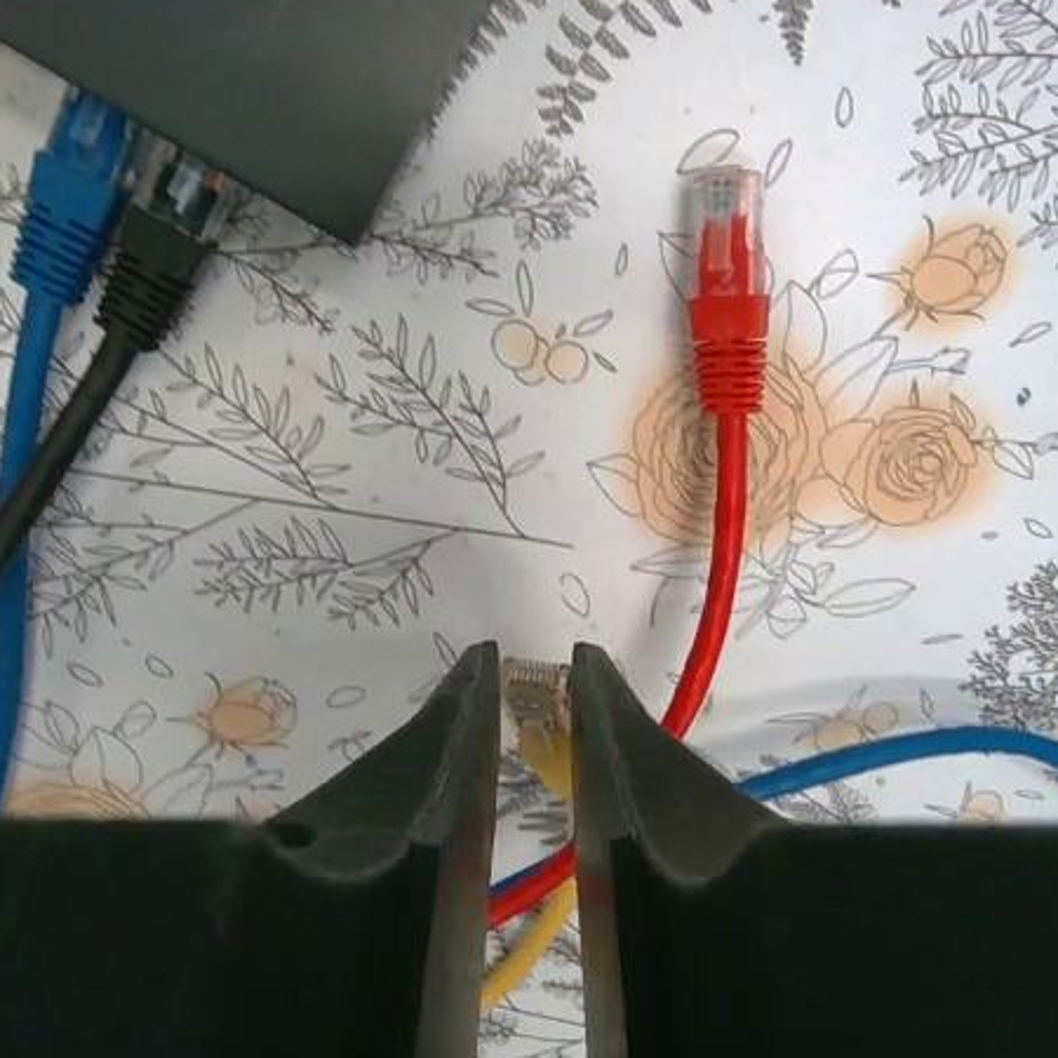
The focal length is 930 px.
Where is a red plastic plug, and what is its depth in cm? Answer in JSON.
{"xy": [727, 313], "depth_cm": 16.9}
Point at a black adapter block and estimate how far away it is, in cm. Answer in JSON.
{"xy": [299, 81], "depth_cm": 13.5}
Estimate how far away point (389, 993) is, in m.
0.055
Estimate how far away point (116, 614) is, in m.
0.190
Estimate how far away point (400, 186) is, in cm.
16.5
